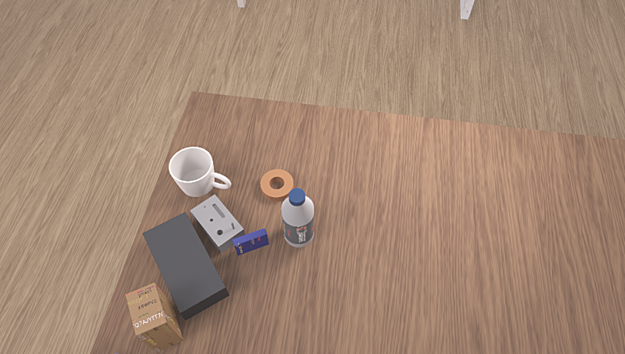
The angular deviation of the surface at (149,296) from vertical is 90 degrees.
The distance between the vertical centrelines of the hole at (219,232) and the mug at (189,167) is 6.0 inches.
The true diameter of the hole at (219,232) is 0.5 inches.
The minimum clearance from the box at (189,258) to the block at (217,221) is 0.4 inches.
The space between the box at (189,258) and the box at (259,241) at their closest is 1.9 inches.
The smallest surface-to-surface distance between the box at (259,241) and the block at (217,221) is 0.5 inches.
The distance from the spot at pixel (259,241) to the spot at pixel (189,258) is 5.4 inches.
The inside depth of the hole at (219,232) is 0.7 inches.
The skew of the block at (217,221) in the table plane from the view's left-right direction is 50 degrees.
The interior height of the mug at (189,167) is 2.7 inches.
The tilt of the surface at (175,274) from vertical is 90 degrees.
